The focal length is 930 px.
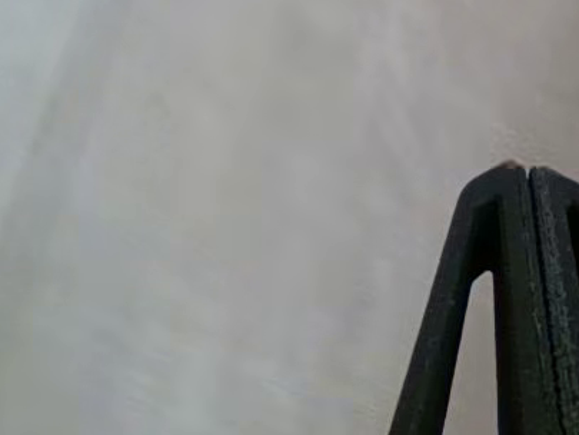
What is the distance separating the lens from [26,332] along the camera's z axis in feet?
0.66

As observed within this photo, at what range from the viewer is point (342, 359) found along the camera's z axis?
0.802 feet

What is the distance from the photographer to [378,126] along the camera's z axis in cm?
26.2

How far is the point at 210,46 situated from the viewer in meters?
0.23

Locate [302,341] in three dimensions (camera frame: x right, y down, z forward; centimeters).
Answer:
(0.4, 3.1, 23.9)

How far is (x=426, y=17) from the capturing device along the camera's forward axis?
276 millimetres

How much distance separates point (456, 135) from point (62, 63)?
4.70 inches

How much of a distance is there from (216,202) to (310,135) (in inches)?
1.36

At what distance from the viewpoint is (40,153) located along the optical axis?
207mm

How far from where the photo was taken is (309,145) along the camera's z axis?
0.25 metres

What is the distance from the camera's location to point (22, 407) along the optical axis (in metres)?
0.20

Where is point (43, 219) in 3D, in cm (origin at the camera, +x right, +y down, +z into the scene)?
(-5.0, 0.0, 20.6)

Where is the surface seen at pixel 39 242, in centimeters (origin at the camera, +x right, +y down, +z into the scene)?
(-5.1, 0.5, 20.4)

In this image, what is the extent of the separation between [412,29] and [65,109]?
10.9 centimetres

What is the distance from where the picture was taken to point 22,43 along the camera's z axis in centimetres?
20.8

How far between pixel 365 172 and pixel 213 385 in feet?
0.24
